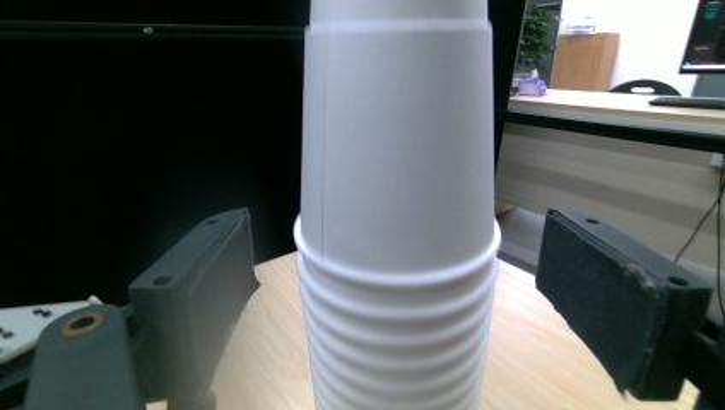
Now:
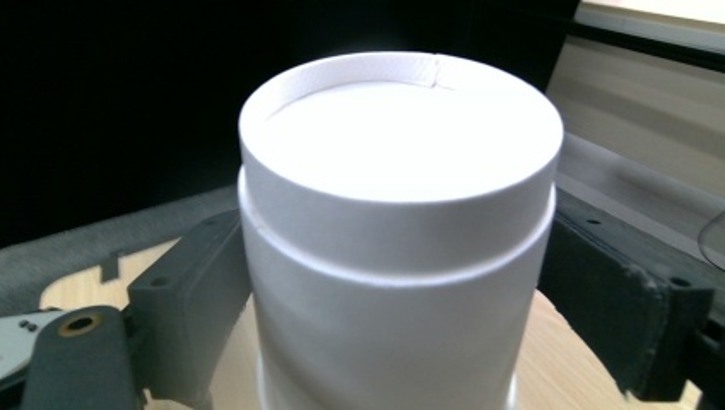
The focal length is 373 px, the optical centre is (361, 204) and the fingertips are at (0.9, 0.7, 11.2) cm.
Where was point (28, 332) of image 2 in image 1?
[41, 317]
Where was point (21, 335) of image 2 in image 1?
[33, 321]
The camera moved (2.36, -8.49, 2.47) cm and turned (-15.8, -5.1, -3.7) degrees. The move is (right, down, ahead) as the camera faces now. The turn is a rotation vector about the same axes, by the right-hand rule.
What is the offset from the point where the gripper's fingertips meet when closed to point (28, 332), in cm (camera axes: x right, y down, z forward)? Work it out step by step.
Same point in image 1: (41, 317)
Lens distortion: small
Without the rotation = (41, 317) rotated by (15.8, 5.1, 3.7) degrees = (101, 190)
Disparity in y = 190 - 332 = -142 px
Pixels from centre = 190 - 204 = -14 px
Depth = (focal length · move down - pixels from centre · move ahead) / disparity = (373 · (-8.49) - (-14) · 2.47) / (-142) = (-3166.77 - (-34.58)) / (-142) = -3132.19 / (-142) = 22.1 cm
Right of the camera ≈ -20.0 cm
Down from the camera ≈ 7.7 cm
Offset = (right, down, depth) - fingertips = (-20.0, 7.7, 22.1) - (0.9, 0.7, 11.2) = (-20.9, 7.0, 10.9) cm
Between the fingers? no
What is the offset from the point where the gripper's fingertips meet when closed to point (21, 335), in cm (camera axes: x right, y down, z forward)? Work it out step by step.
Same point in image 1: (33, 321)
Lens distortion: small
Without the rotation = (33, 321) rotated by (15.8, 5.1, 3.7) degrees = (95, 192)
Disparity in y = 192 - 335 = -143 px
Pixels from centre = 192 - 204 = -12 px
Depth = (focal length · move down - pixels from centre · move ahead) / disparity = (373 · (-8.49) - (-12) · 2.47) / (-143) = (-3166.77 - (-29.64)) / (-143) = -3137.13 / (-143) = 21.9 cm
Right of the camera ≈ -20.2 cm
Down from the camera ≈ 7.8 cm
Offset = (right, down, depth) - fingertips = (-20.2, 7.8, 21.9) - (0.9, 0.7, 11.2) = (-21.1, 7.1, 10.7) cm
Between the fingers? no
